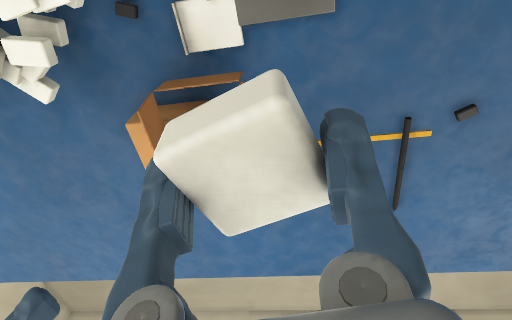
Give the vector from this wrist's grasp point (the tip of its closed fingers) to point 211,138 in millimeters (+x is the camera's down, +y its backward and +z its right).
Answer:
(-4, 31, -13)

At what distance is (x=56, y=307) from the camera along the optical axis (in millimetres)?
191

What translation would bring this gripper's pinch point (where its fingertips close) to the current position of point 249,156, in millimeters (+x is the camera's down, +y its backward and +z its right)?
(2, 27, -1)

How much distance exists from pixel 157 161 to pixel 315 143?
5.5cm

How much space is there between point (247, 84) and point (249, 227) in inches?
2.18

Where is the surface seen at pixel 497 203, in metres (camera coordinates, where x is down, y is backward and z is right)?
(0.097, -0.664, 0.537)

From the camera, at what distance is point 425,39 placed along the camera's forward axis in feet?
1.577

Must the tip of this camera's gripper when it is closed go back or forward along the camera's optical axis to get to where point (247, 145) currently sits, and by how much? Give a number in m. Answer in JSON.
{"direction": "back", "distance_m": 0.030}

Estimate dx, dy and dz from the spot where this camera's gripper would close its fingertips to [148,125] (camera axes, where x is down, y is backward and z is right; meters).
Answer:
(-0.050, -0.338, -0.166)

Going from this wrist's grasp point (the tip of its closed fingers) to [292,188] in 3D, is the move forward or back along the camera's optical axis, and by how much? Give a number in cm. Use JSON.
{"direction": "back", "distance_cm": 1.8}

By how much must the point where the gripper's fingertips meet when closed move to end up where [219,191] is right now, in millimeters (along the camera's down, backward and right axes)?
(14, 17, -12)

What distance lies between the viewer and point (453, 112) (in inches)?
21.60

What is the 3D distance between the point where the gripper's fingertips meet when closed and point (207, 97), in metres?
0.470

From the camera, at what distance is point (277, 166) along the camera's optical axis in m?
0.098

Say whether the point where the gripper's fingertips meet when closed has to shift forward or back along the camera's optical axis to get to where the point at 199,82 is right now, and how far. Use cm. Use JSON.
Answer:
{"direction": "forward", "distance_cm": 36.9}

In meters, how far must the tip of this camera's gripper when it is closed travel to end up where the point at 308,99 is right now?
0.457

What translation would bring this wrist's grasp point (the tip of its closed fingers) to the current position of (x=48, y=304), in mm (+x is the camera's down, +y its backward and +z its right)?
(92, -61, -128)

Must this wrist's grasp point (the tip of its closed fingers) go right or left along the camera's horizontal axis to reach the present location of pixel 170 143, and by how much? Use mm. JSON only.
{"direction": "left", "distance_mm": 27}

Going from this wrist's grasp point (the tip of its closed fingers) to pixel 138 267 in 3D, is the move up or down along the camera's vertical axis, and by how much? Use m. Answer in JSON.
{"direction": "down", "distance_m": 0.033}

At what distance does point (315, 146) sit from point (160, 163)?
53mm
